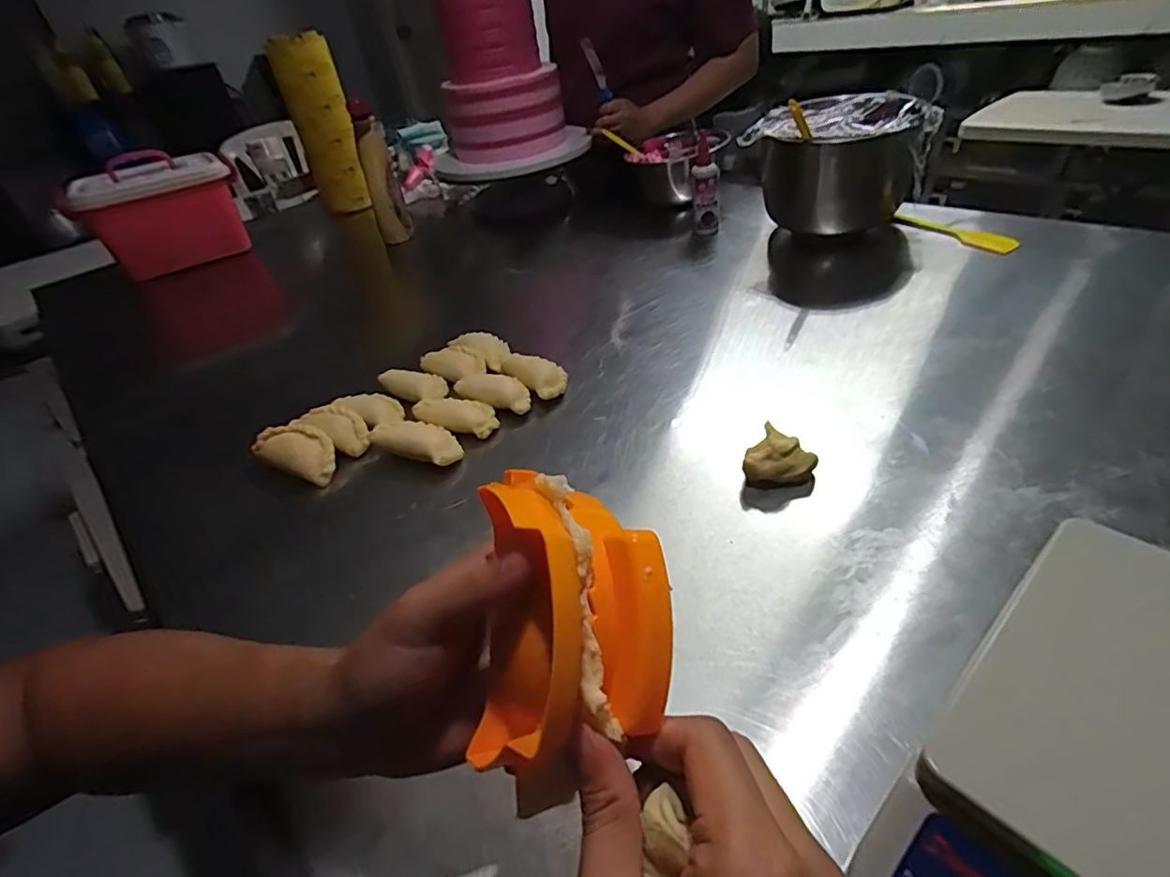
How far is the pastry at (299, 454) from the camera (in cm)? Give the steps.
Opposite edges: (258, 434), (335, 470)
Physical span ≈ 7.8 cm
Span in the image = √((335 − 258)² + (470 − 434)²) = 85 px
Focal length ≈ 570 px
Distance from the camera = focal length × physical span / span in the image = 570 × 7.8 / 85 = 52.3 cm
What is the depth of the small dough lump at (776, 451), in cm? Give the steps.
Opposite edges: (742, 460), (818, 460)
Physical span ≈ 5.8 cm
Span in the image = 818 − 742 = 76 px
Distance from the camera = focal length × physical span / span in the image = 570 × 5.8 / 76 = 43.5 cm
